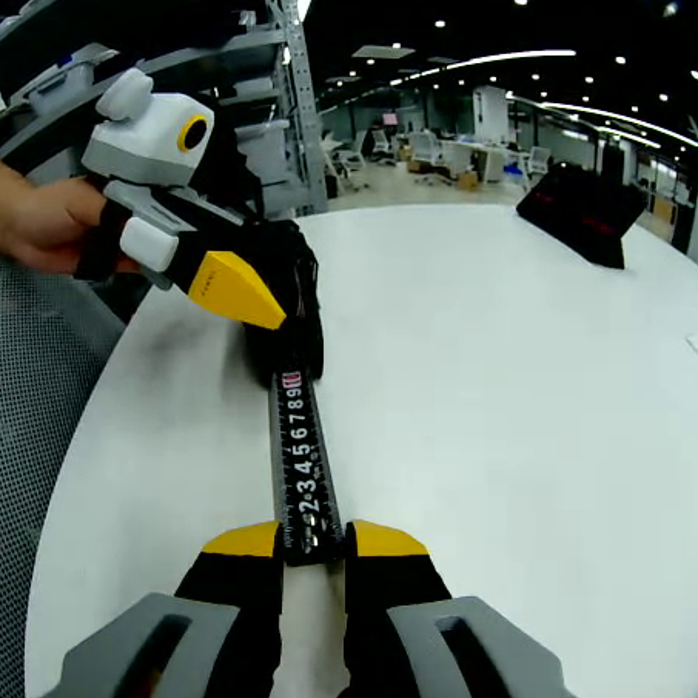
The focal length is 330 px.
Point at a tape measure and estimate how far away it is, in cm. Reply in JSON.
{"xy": [305, 506], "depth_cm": 11.7}
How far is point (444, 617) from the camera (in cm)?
4.7
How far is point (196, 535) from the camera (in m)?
0.129
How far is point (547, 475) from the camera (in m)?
0.125
